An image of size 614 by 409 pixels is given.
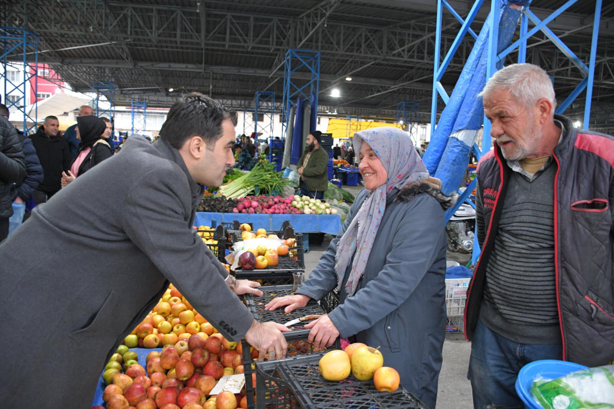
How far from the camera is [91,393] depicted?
1.54 meters

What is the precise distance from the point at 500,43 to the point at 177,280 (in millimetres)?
3458

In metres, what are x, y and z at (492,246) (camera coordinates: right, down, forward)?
(0.80, 0.18, 1.86)

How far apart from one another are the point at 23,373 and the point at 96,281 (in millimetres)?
351

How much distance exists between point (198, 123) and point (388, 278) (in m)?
0.97

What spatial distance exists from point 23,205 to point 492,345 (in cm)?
520

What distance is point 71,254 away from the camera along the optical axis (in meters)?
1.38

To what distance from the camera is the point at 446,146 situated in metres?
4.16

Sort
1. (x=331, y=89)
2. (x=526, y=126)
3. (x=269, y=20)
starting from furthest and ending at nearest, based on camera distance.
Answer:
(x=331, y=89)
(x=269, y=20)
(x=526, y=126)

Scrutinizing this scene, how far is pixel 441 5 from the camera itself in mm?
5223

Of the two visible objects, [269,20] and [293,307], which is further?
[269,20]

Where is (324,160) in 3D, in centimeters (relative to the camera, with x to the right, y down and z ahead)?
(31, -79, 775)

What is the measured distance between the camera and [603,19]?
34.7ft

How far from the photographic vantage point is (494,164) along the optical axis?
195 cm

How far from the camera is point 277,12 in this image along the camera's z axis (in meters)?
13.0

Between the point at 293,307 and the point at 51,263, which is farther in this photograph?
the point at 293,307

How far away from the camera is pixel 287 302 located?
1999 millimetres

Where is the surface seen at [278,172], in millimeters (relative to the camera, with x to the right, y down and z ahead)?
(-572, -634, 8648)

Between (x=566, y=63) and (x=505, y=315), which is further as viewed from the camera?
(x=566, y=63)

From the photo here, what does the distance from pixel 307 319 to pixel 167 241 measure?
2.46ft

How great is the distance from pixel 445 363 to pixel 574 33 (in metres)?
12.4

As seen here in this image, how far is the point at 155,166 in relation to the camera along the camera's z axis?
53.9 inches

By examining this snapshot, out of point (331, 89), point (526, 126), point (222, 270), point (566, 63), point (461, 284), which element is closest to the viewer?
point (526, 126)
